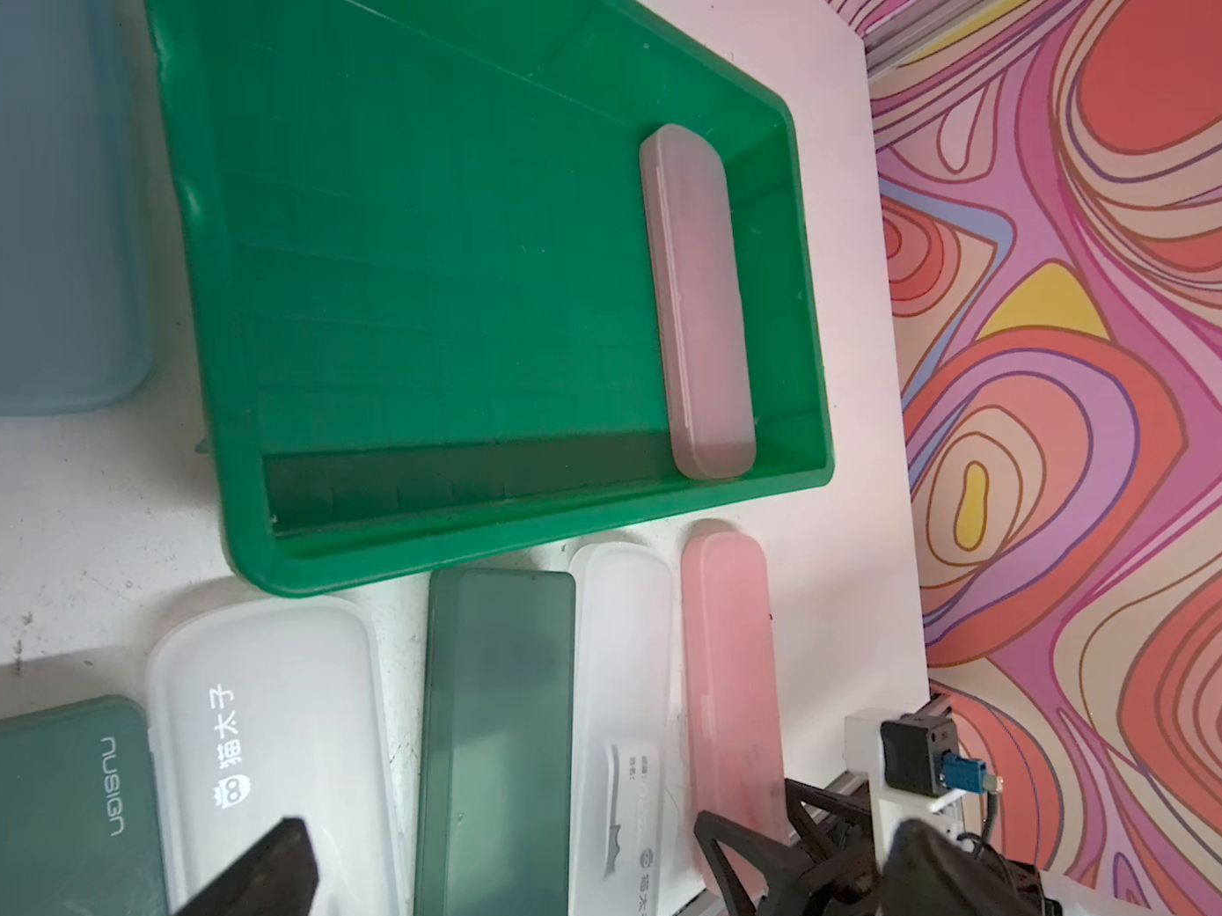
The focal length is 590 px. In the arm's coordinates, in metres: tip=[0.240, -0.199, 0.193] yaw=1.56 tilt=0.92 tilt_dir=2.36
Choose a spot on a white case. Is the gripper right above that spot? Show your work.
White case: at (262, 676)
Going straight down, the gripper lands at: (292, 719)
Error right in the image ≈ -0.010 m
Error up in the image ≈ 0.016 m
Image right, in the arm's axes = (cos(yaw), sin(yaw)) = (cos(1.56), sin(1.56)) = (0.011, 1.000)
Image up, in the arm's axes = (-sin(yaw), cos(yaw)) = (-1.000, 0.011)
Move = error right · image right + error up · image up = -0.010 · (0.011, 1.000) + 0.016 · (-1.000, 0.011) = (-0.016, -0.010) m
New position = tip + move = (0.240, -0.199) + (-0.016, -0.010) = (0.224, -0.209) m
Length of the move = √((-0.016)² + (-0.010)²) = 0.019 m
Lined up (within 0.02 m)? 0.019 < 0.02, so yes
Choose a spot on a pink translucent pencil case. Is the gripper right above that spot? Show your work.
Pink translucent pencil case: at (691, 229)
Going straight down, the gripper lands at: (292, 719)
Error right in the image ≈ 0.219 m
Error up in the image ≈ 0.267 m
Image right, in the arm's axes = (cos(yaw), sin(yaw)) = (cos(1.56), sin(1.56)) = (0.011, 1.000)
Image up, in the arm's axes = (-sin(yaw), cos(yaw)) = (-1.000, 0.011)
Move = error right · image right + error up · image up = 0.219 · (0.011, 1.000) + 0.267 · (-1.000, 0.011) = (-0.265, 0.222) m
New position = tip + move = (0.240, -0.199) + (-0.265, 0.222) = (-0.025, 0.023) m
Length of the move = √((-0.265)² + 0.222²) = 0.346 m
Lined up (within 0.02 m)? 0.346 ≥ 0.02, so no
